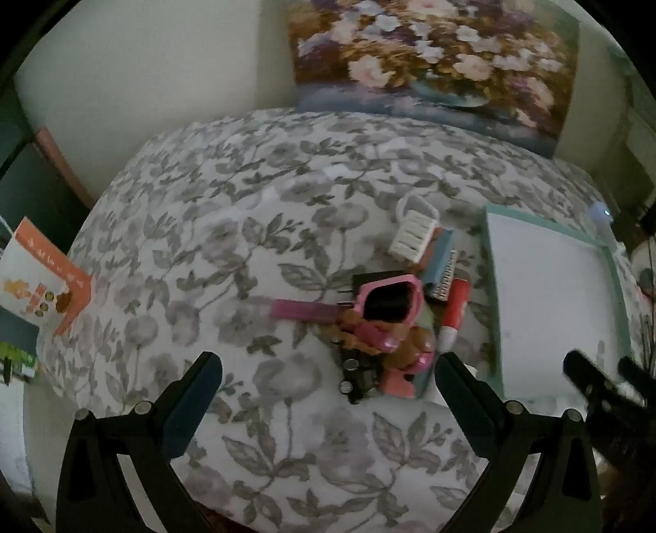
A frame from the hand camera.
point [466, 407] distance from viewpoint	7 centimeters
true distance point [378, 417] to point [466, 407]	15 centimeters
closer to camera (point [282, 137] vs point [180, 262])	point [180, 262]
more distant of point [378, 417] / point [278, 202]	point [278, 202]
